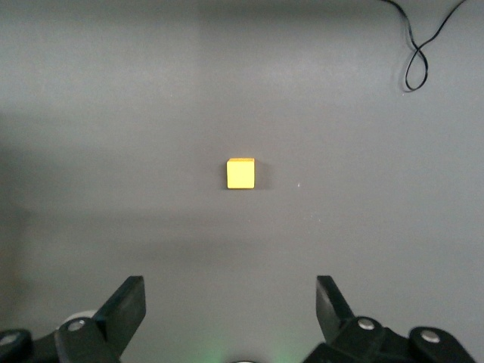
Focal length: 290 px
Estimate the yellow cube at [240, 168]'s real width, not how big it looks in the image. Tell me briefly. Edge to edge, the yellow cube at [240, 168] spans 5.1 cm.
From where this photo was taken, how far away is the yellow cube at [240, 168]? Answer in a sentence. The scene depth at the yellow cube at [240, 168] is 54.4 cm.
